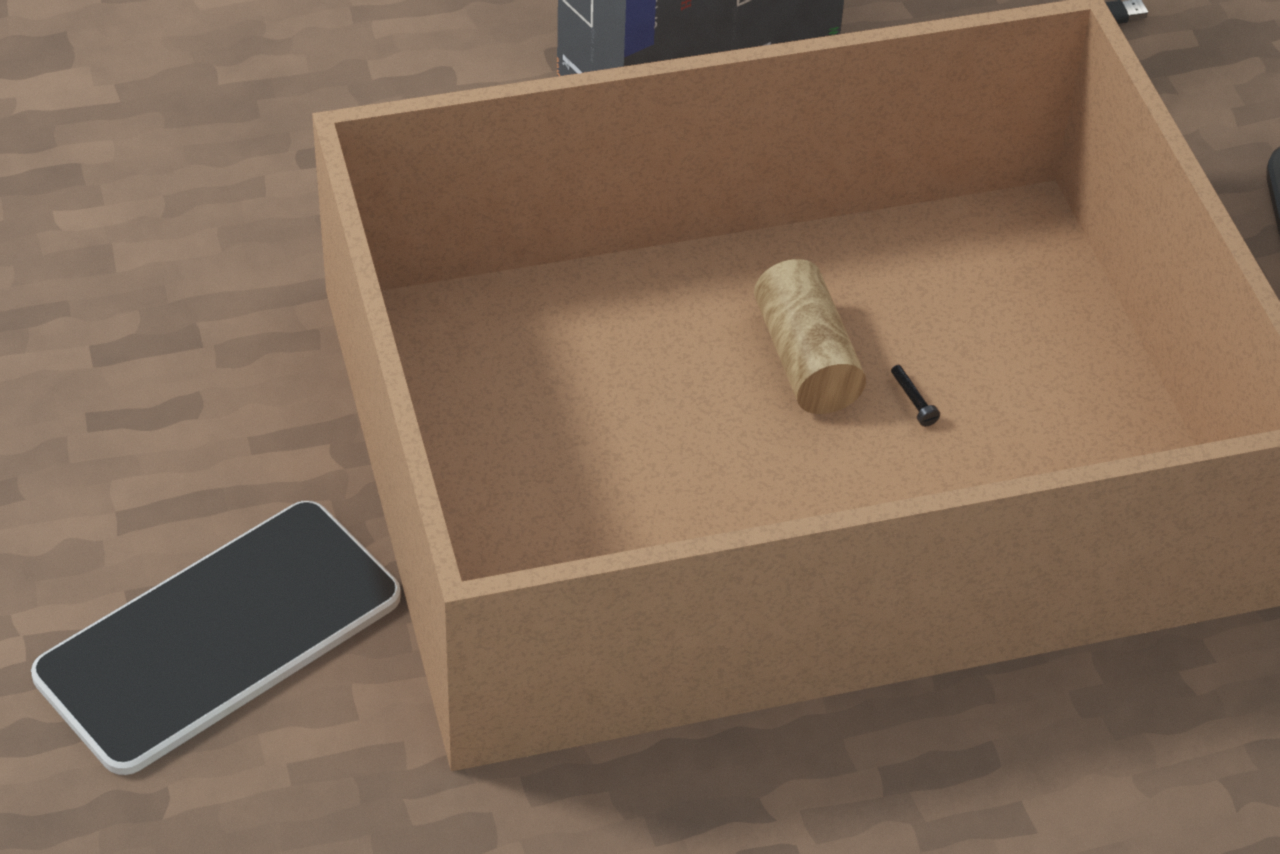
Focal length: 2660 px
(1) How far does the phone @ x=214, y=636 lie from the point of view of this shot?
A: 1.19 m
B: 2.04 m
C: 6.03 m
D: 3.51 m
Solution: A
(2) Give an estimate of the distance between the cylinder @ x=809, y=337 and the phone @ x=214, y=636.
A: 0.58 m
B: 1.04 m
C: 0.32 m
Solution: C
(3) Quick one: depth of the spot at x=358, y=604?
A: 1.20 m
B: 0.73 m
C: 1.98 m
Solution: A
